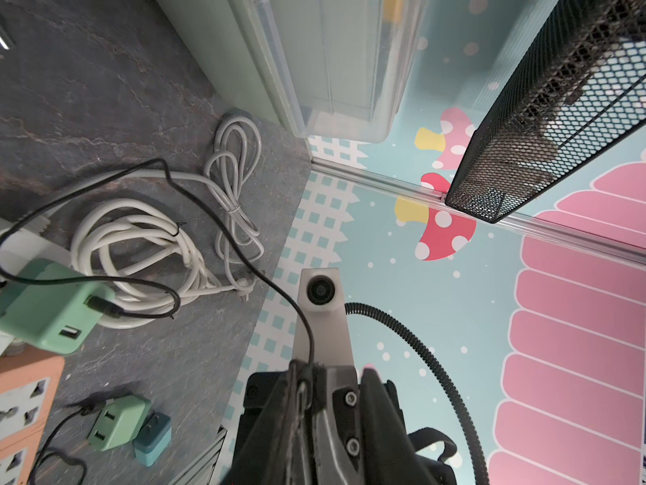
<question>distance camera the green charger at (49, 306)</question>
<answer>Close to 15.9 centimetres.</answer>
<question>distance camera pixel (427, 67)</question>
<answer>Close to 44.0 centimetres.</answer>
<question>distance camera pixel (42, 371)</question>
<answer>Close to 20.0 centimetres.</answer>
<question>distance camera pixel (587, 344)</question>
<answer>Close to 66.0 centimetres.</answer>
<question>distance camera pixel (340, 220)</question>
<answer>Close to 82.3 centimetres.</answer>
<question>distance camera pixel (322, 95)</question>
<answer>Close to 27.7 centimetres.</answer>
